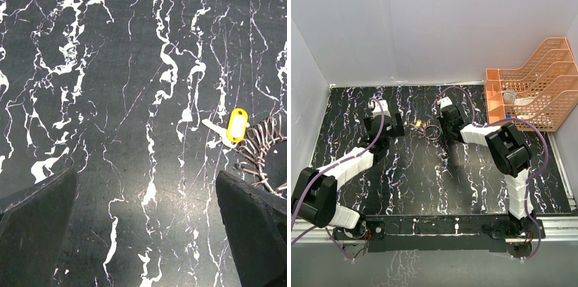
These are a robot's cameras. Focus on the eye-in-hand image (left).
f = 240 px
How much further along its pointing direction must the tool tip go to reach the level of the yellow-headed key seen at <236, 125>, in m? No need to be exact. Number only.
0.13

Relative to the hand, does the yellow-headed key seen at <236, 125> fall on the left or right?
right

